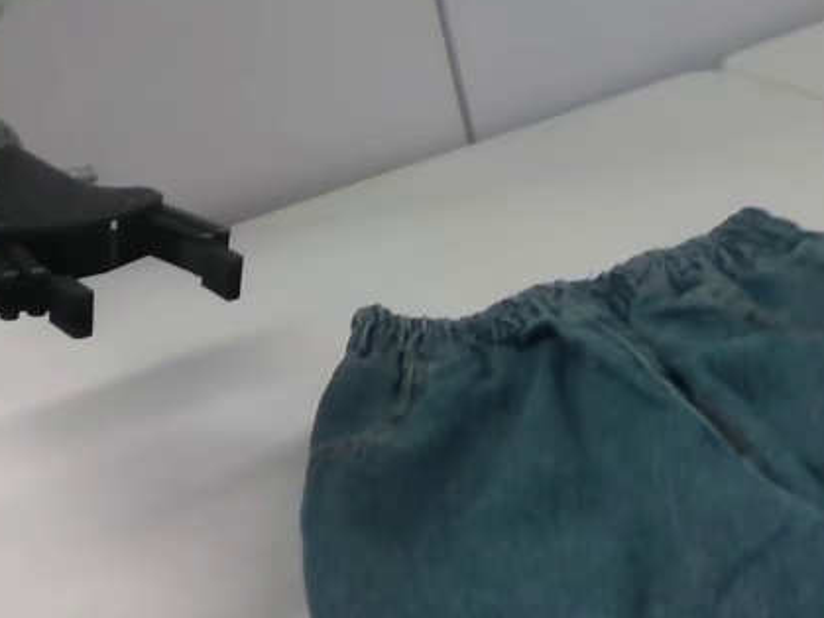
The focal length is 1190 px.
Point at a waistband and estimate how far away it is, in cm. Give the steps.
Position in the image: (748, 237)
Edges: (348, 350), (805, 231)
Apparent span = √((805 − 348)² + (350 − 231)²) = 472 px
Actual span ≈ 22.1 cm
Distance = focal length × actual span / apparent span = 1190 × 22.1 / 472 = 55.7 cm
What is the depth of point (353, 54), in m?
0.849
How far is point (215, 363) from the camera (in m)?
0.662
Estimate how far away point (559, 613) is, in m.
0.410
